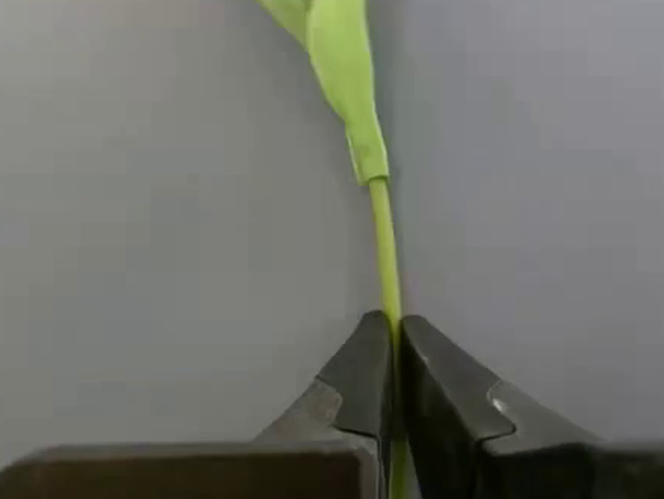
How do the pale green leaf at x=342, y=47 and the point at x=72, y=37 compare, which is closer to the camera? the pale green leaf at x=342, y=47
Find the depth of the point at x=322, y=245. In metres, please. ~0.114 m
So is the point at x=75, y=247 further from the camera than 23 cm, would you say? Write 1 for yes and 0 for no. 0
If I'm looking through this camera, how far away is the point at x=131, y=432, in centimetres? ~10.8 cm
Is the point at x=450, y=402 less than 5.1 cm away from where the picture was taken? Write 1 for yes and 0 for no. 0
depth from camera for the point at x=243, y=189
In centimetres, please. ~12.4 cm
